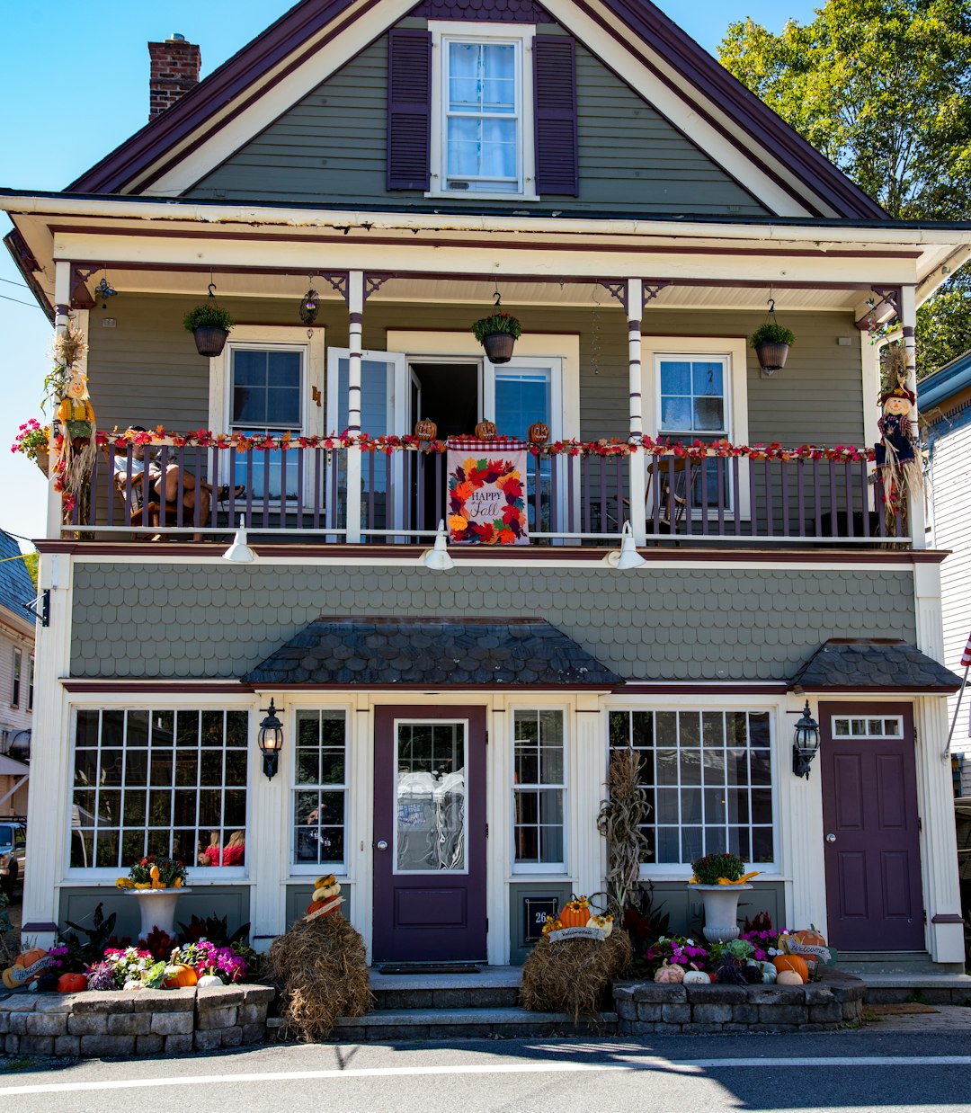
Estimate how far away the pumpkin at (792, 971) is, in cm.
987.1
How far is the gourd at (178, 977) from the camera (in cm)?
950.8
